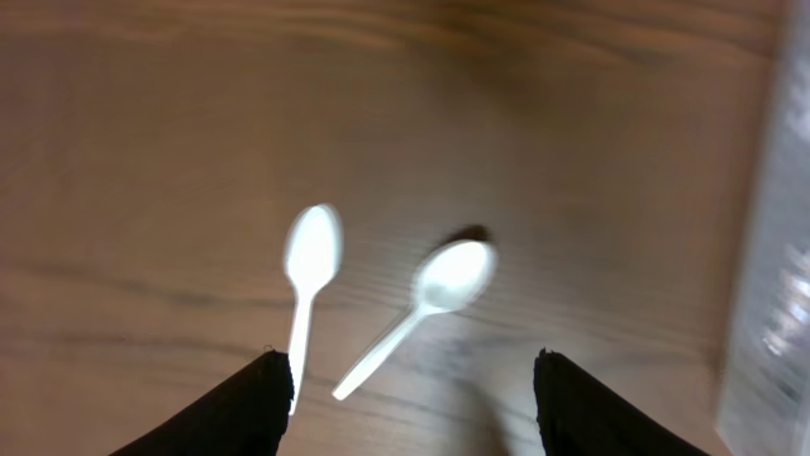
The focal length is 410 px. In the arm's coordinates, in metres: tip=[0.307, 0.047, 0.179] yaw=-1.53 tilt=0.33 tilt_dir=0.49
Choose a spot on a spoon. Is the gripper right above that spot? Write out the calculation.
Spoon: pixel (451, 278)
Spot straight below the gripper: (448, 234)
Error right in the image ≈ 0.003 m
Error up in the image ≈ -0.029 m
Image right, in the arm's axes = (cos(yaw), sin(yaw)) = (cos(-1.53), sin(-1.53)) = (0.041, -0.999)
Image up, in the arm's axes = (-sin(yaw), cos(yaw)) = (0.999, 0.041)
Move = error right × image right + error up × image up = 0.003 × (0.041, -0.999) + (-0.029) × (0.999, 0.041) = (-0.029, -0.004) m
Goal = tip + move = (0.307, 0.047) + (-0.029, -0.004) = (0.278, 0.043) m
Distance to move = √((-0.029)² + (-0.004)²) = 0.029 m
Lined up (within 0.02 m)? 0.029 ≥ 0.02, so no
